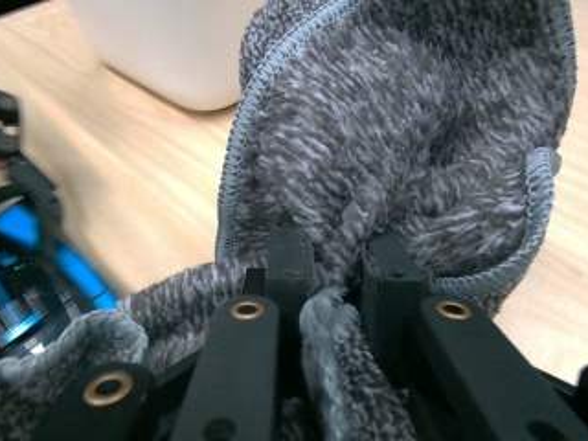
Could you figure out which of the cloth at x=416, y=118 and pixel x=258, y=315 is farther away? the cloth at x=416, y=118
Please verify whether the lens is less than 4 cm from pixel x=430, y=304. no
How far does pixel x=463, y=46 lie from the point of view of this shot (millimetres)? 105 mm
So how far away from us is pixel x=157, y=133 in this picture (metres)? 0.27 m
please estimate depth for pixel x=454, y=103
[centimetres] 11 cm
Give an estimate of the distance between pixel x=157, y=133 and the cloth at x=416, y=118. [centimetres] 21 cm
